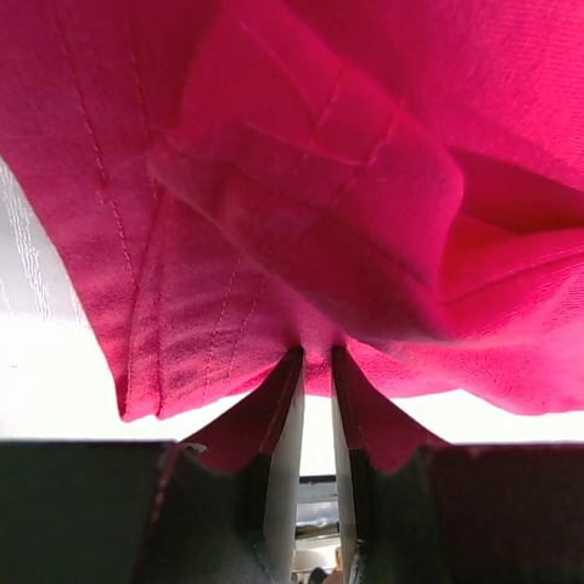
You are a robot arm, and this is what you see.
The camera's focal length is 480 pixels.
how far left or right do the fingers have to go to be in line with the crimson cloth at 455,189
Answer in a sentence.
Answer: For the fingers to line up with the crimson cloth at 455,189, the hand should shift 2.8 centimetres right.
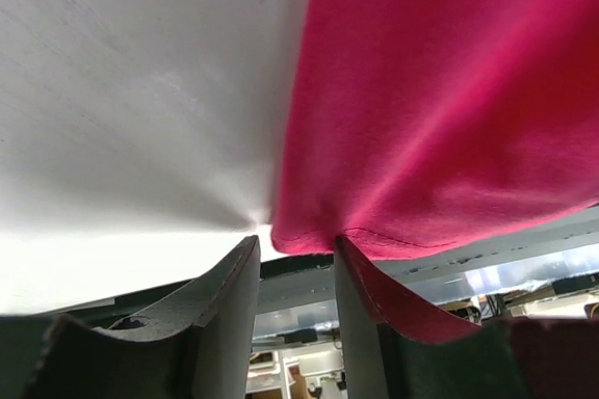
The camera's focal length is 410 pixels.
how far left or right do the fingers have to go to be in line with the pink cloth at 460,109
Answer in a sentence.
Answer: For the fingers to line up with the pink cloth at 460,109, the hand should shift 3.5 centimetres right.
